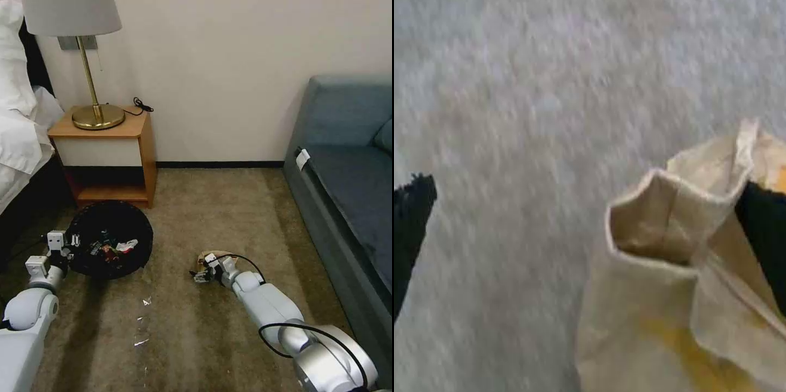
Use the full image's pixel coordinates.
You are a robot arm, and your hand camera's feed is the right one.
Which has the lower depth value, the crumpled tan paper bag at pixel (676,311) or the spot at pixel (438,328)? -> crumpled tan paper bag at pixel (676,311)
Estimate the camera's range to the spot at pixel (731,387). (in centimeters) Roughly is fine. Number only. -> 13
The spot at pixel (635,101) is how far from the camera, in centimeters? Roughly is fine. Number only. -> 22
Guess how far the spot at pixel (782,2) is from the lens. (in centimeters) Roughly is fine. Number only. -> 26
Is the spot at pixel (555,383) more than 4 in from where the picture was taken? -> Yes
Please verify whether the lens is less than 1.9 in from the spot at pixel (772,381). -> No
